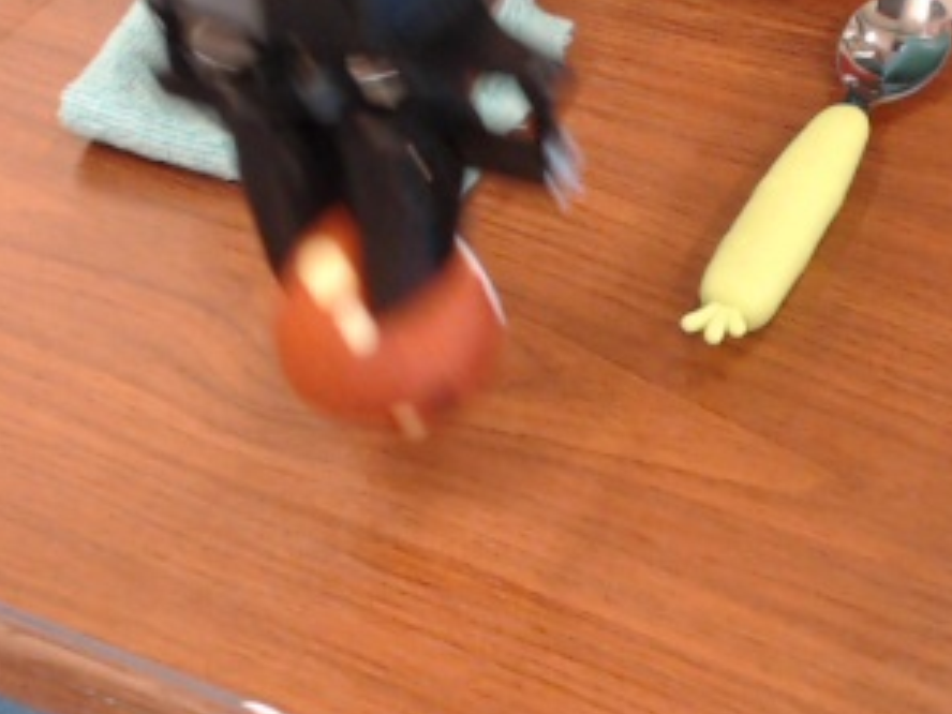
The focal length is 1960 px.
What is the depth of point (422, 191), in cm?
40.3
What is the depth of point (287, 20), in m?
0.394
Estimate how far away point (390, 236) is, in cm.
40.8
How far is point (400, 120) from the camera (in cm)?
39.6
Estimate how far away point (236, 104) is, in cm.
40.9
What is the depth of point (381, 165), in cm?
39.9
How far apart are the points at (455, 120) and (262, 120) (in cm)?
4.1
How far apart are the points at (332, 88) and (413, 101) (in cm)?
2.7
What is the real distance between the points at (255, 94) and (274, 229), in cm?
3.2
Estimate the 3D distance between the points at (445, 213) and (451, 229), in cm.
0.4
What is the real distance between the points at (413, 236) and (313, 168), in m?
0.037
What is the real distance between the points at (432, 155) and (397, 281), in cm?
3.0
